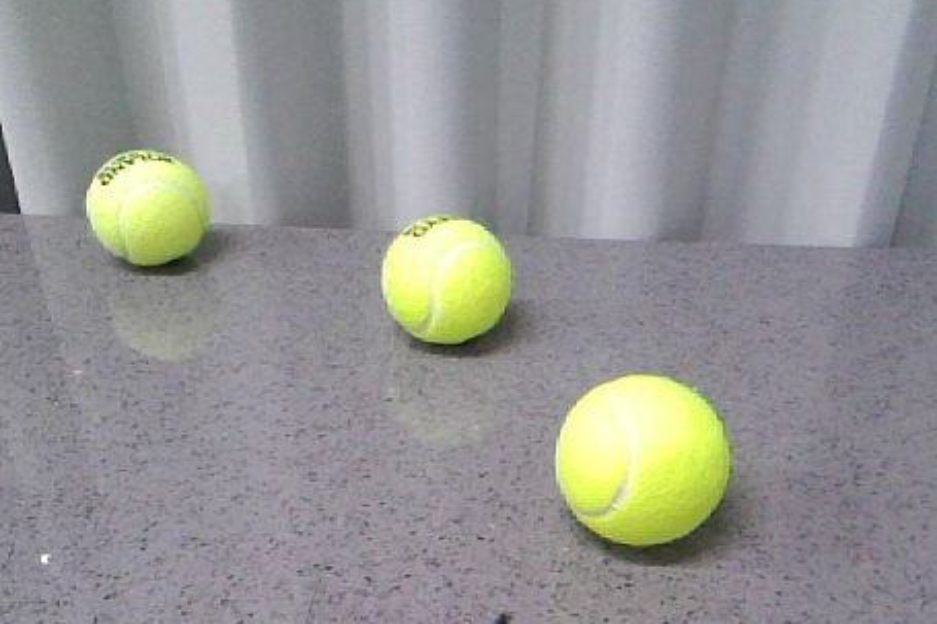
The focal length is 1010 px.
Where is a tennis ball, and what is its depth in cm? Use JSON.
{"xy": [645, 462], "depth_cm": 36.8}
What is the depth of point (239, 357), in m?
0.529
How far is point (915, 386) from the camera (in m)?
0.513
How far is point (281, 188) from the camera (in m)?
0.673
